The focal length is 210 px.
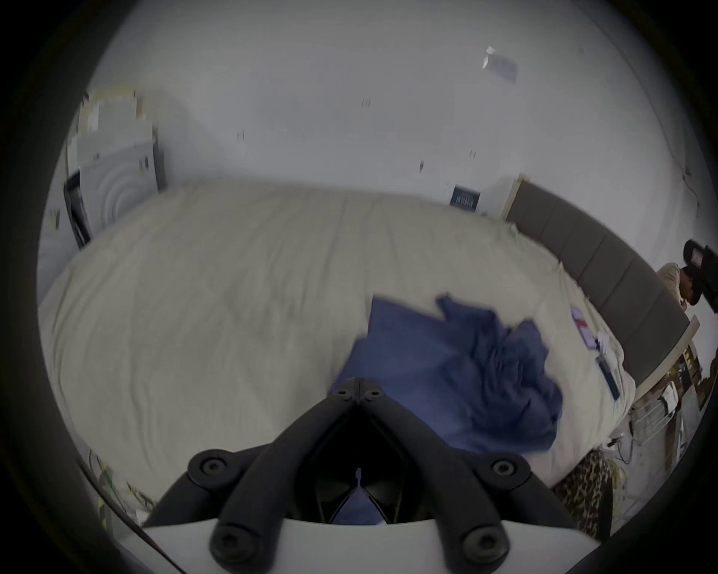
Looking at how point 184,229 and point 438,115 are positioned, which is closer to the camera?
point 184,229

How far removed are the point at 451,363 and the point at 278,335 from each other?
0.814 ft

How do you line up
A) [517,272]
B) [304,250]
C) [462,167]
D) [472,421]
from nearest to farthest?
[472,421]
[304,250]
[517,272]
[462,167]

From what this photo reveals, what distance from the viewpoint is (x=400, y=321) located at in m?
0.329

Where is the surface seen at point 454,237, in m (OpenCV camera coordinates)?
(0.315, -0.168, 0.649)

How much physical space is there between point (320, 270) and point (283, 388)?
236 millimetres

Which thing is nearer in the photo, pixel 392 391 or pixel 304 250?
pixel 392 391

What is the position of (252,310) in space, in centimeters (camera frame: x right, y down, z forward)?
(-16.6, 3.5, 30.3)

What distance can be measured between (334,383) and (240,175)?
47.72 inches

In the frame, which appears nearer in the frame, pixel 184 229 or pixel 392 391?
pixel 392 391

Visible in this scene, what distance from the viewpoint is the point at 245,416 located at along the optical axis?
187 mm

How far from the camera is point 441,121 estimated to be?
0.799 meters

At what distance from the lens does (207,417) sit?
0.171m

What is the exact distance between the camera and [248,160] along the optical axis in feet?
2.984

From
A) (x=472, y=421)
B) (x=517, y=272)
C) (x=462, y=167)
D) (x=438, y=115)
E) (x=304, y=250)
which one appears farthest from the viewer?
(x=462, y=167)

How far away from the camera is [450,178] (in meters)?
0.997

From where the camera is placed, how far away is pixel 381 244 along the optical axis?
1.711 ft

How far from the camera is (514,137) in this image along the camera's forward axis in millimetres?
789

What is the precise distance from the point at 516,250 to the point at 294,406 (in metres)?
0.882

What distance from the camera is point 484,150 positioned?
34.41 inches

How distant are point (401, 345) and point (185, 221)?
695 mm

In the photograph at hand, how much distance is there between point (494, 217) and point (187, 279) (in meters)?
1.492

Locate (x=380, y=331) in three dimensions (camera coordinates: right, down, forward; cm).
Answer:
(3.2, 6.5, 31.1)
